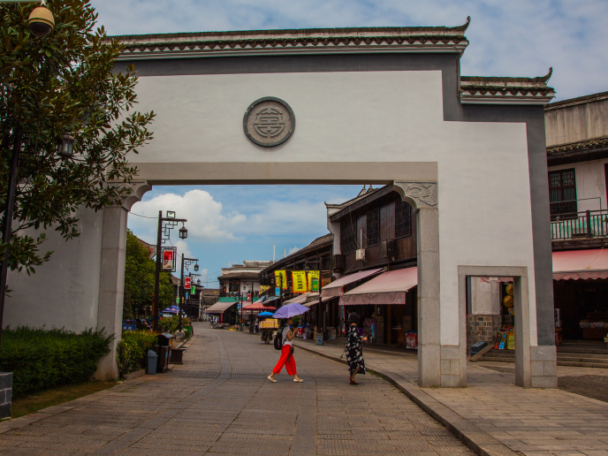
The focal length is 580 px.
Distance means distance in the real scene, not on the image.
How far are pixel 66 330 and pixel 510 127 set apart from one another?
11865mm

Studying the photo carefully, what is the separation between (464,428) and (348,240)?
2830cm

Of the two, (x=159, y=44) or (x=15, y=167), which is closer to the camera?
(x=15, y=167)

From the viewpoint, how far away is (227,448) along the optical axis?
24.5 ft

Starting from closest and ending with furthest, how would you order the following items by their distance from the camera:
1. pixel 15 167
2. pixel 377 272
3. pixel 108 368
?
pixel 15 167 < pixel 108 368 < pixel 377 272

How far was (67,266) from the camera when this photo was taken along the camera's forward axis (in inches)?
537

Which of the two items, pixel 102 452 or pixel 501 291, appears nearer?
pixel 102 452

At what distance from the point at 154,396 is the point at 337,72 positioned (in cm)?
886

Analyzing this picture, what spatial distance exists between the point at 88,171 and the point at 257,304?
44453mm

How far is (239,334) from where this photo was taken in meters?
52.8

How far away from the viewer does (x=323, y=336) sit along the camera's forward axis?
116 ft

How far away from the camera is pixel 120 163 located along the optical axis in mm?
12897

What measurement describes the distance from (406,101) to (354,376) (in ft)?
23.8

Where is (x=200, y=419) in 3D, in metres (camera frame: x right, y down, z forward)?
(-1.72, 3.16, 9.44)

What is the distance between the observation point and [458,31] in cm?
1455

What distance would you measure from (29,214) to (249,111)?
236 inches

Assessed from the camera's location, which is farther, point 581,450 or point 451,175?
point 451,175

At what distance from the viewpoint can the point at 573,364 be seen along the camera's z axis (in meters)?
20.1

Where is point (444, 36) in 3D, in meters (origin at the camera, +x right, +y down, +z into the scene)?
(3.40, -4.69, 14.53)

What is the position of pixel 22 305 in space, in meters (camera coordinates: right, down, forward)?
(-6.91, 1.90, 13.60)

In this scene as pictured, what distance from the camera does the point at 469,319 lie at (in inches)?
953

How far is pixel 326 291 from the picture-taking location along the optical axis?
34.4 meters

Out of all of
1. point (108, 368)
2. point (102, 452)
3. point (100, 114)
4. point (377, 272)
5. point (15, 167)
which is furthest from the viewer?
point (377, 272)
